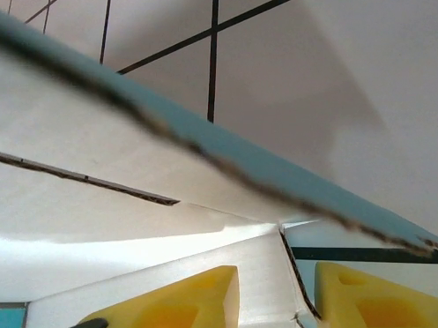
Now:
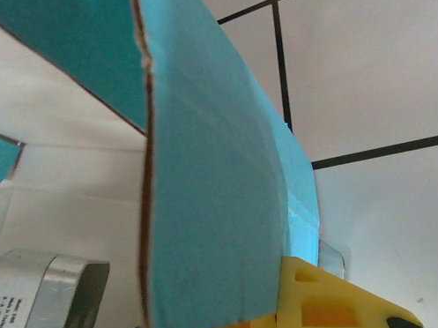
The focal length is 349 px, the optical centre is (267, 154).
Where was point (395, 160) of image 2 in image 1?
[304, 269]
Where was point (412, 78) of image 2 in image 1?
[340, 159]
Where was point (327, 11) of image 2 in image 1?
[263, 51]
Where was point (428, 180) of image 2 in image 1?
hidden
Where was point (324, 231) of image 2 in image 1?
out of view
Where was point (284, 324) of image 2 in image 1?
on the gripper
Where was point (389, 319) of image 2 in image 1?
on the gripper
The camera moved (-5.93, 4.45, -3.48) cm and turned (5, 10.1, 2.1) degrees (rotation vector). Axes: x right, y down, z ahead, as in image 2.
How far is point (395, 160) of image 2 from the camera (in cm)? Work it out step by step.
In image 1: (304, 269)
Lens distortion: small
Without the rotation = (304, 269) rotated by (-5, -10.1, -2.1) degrees = (247, 303)
Parallax in x = 247 - 395 = -148 px
Pixels from centre = 247 - 267 = -20 px
Depth = (focal length · move right - pixels from centre · move ahead) / parallax = (349 · (-5.93) - (-20) · (-3.48)) / (-148) = (-2069.57 - 69.6) / (-148) = -2139.17 / (-148) = 14.5 cm
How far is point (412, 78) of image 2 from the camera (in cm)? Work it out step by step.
In image 1: (340, 159)
Lens distortion: small
Without the rotation = (340, 159) rotated by (-5, -10.1, -2.1) degrees = (278, 188)
Parallax in x = 278 - 412 = -134 px
Pixels from centre = 278 - 267 = 11 px
Depth = (focal length · move right - pixels from centre · move ahead) / parallax = (349 · (-5.93) - 11 · (-3.48)) / (-134) = (-2069.57 - (-38.28)) / (-134) = -2031.29 / (-134) = 15.2 cm
